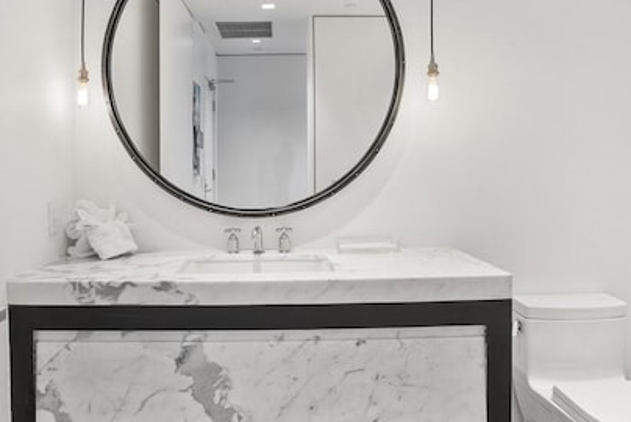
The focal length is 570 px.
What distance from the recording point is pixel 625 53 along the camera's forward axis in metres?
2.37

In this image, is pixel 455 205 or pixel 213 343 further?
pixel 455 205

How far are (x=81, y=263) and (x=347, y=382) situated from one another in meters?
1.00

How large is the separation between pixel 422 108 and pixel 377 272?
0.80m

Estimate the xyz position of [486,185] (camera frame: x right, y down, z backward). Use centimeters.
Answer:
(70, -11, -237)

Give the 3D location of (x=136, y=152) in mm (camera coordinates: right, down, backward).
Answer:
(-723, -237, -2242)

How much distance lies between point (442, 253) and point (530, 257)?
0.43 metres

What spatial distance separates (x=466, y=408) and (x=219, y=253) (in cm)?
104

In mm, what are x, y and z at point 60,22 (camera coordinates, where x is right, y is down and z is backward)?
(-963, -709, -2040)

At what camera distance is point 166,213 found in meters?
2.29

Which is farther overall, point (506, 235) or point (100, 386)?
point (506, 235)

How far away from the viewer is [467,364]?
1806 millimetres

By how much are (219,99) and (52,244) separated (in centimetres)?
83

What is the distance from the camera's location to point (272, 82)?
87.6 inches

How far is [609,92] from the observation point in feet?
7.82

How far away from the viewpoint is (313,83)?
224 centimetres

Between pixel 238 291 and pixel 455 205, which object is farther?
pixel 455 205

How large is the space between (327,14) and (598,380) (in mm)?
1741

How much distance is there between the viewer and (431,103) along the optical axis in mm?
2325

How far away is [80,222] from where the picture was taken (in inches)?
81.5

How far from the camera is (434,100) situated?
2.31 m
